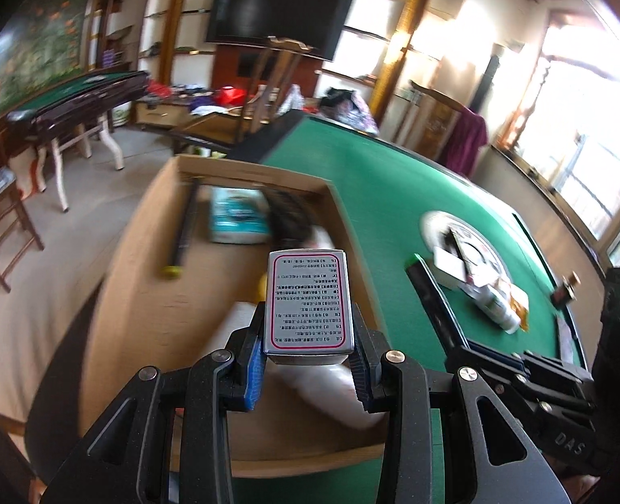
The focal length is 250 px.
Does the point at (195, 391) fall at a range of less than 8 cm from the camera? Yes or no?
yes
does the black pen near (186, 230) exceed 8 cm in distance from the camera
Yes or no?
yes
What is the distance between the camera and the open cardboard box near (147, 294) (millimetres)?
168 mm
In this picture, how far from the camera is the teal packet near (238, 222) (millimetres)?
226 mm
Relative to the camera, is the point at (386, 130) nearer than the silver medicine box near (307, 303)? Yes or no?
no
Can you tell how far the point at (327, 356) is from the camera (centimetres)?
8.5 cm
